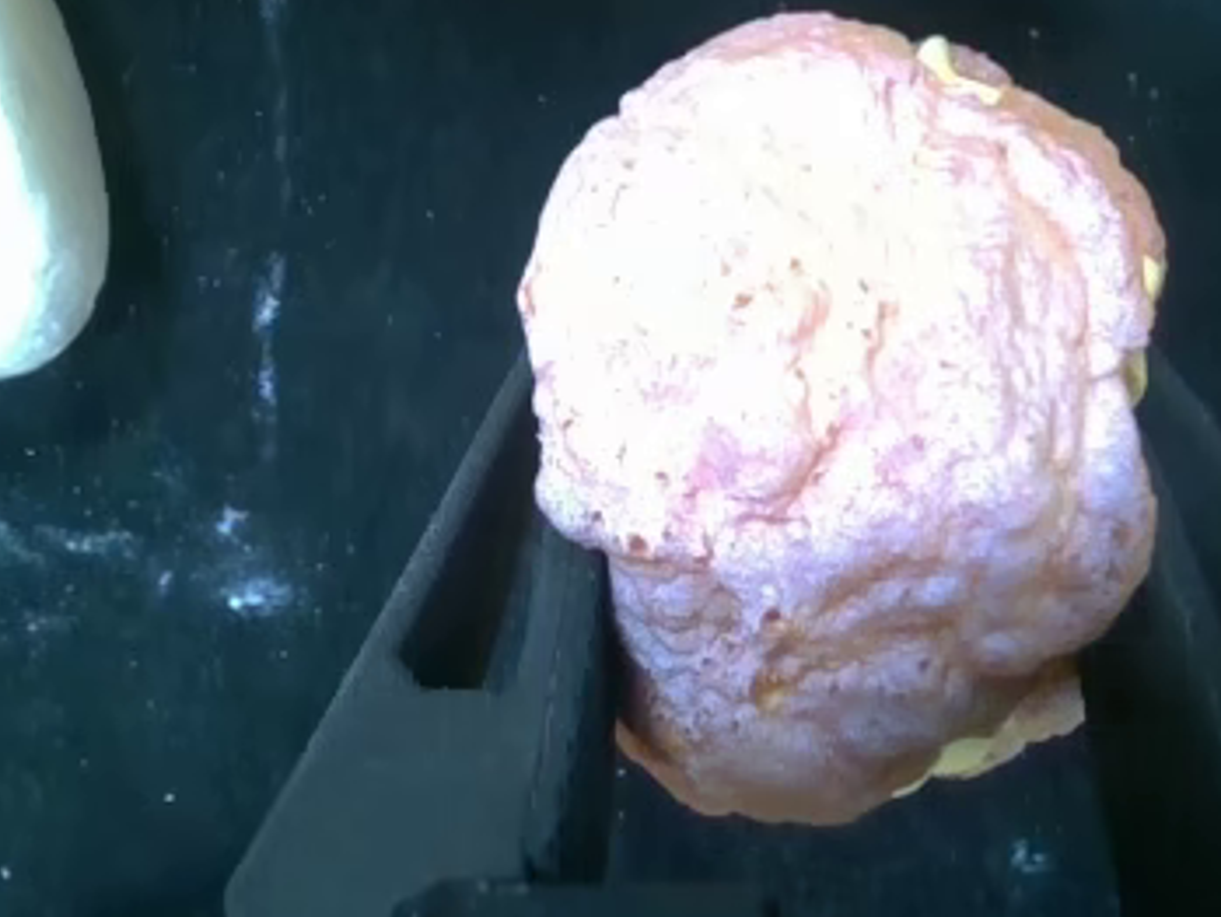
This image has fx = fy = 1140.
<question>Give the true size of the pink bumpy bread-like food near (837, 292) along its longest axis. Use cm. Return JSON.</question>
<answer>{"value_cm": 7.6}</answer>
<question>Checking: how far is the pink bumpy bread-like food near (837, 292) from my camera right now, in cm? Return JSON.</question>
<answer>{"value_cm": 9.3}</answer>
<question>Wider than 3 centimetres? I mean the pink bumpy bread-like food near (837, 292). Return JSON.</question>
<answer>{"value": true}</answer>
